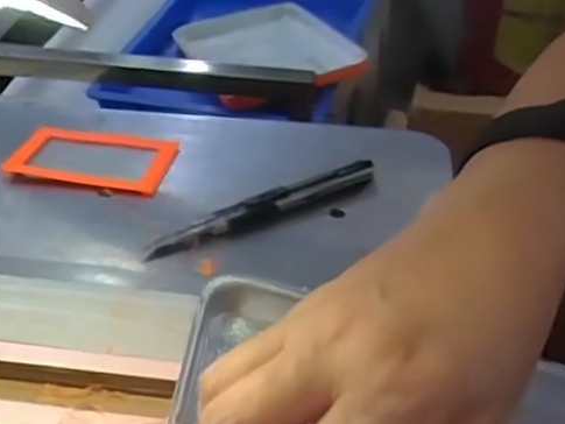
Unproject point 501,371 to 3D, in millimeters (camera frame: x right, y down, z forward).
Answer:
(68, 49, 238)

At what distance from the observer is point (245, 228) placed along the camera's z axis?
44.8cm

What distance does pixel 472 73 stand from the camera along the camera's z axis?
1695 mm

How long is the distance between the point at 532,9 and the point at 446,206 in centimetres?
143.9

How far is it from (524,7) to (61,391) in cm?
146.5

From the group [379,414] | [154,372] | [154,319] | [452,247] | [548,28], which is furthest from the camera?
[548,28]

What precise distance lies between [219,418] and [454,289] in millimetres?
84

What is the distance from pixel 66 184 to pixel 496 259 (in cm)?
31.7

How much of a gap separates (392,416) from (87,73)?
673 mm

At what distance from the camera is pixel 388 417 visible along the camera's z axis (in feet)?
0.724

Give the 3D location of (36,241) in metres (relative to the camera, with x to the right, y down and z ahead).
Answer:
(-0.143, 0.017, 0.439)

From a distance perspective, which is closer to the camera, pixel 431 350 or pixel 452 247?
pixel 431 350

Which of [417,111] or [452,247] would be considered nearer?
[452,247]

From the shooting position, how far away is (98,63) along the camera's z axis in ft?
2.633

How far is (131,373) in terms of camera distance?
0.343 meters

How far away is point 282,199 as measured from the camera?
46.2 cm

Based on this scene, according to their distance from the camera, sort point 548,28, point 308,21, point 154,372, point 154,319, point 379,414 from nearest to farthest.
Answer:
point 379,414, point 154,372, point 154,319, point 308,21, point 548,28

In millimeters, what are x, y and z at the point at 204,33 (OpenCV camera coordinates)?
(-106, -244, 1036)

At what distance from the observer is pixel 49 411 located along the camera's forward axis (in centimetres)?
33.4

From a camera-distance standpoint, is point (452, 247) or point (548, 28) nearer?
point (452, 247)

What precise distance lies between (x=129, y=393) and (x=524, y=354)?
18.2 centimetres

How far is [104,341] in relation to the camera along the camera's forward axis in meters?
0.377

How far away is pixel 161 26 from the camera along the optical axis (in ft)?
3.449
